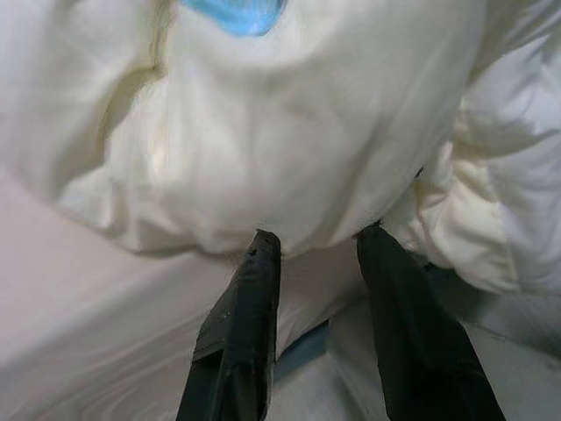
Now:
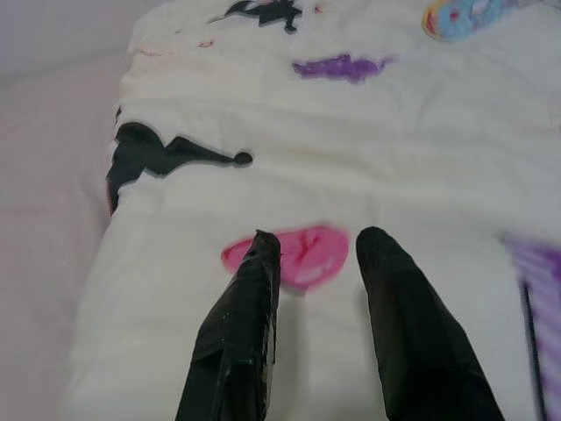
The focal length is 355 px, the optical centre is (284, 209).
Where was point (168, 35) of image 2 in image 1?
out of view
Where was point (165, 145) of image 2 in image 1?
out of view
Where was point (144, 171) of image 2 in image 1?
out of view
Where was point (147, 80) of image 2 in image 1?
out of view
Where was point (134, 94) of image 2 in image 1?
out of view
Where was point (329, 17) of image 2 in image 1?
out of view
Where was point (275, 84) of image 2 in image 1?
out of view
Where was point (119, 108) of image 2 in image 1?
out of view
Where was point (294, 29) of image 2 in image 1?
out of view
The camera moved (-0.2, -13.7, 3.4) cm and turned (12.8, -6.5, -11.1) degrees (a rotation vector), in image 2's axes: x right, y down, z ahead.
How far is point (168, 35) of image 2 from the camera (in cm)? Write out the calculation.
Same point in image 1: out of view, so can't triangulate
Estimated depth: about 51.0 cm
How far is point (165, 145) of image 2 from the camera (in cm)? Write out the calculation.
Same point in image 1: out of view, so can't triangulate
Estimated depth: about 29.7 cm
